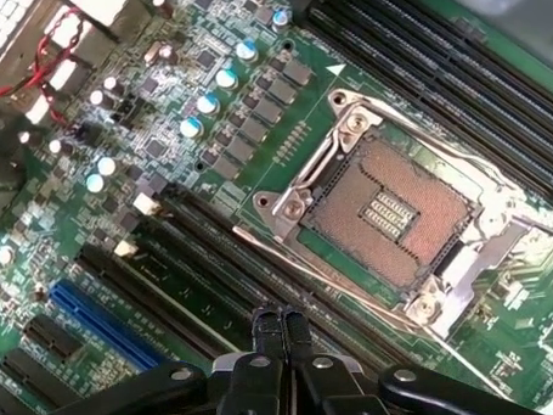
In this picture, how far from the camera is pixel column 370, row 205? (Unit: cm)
It's 21.2 centimetres away.
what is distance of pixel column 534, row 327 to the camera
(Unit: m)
Pixel column 534, row 327 sits about 0.213 metres away.
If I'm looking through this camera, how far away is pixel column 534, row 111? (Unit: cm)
Roughly 20.6 centimetres.
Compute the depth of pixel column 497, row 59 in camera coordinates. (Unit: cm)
About 20.6 centimetres from the camera.
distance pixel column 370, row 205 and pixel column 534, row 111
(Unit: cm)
Close to 7.8 centimetres.
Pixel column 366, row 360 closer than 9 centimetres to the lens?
no
